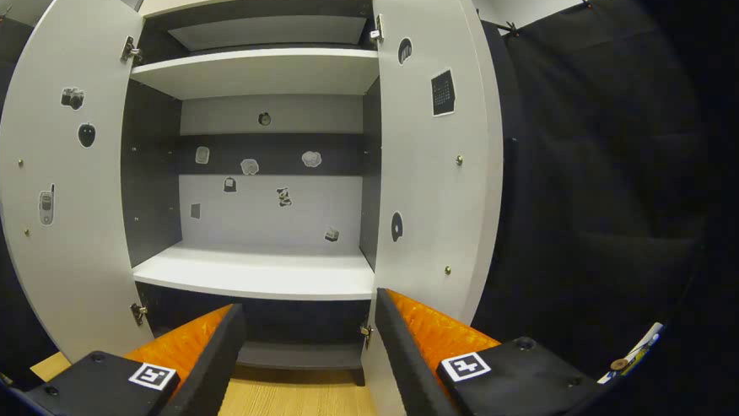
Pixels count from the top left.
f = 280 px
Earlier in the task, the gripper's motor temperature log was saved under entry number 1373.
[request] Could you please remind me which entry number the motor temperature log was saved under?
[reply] The motor temperature log was saved under entry number 1373.
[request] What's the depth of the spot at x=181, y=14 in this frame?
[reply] Estimated at 31.6 cm.
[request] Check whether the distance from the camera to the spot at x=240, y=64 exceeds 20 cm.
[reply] yes
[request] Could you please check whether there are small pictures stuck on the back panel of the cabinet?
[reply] Yes, several small pictures are stuck on the back panel.
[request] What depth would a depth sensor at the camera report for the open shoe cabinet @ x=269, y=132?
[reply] 64.1 cm or so.
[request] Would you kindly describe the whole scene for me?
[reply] A gripper with two jaws faces a cabinet whose pale doors stand open, showing light shelves and dark side panels. Small grey cutout pictures are stuck on the doors and the back panel. Dark fabric hangs to the right, and a wood-look floor shows at the bottom.
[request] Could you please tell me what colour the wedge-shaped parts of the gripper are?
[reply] Bright orange
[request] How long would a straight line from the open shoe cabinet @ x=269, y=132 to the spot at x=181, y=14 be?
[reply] They're about 41.4 cm apart.
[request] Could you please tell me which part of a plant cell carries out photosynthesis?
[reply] Photosynthesis takes place in the chloroplasts of a plant cell.
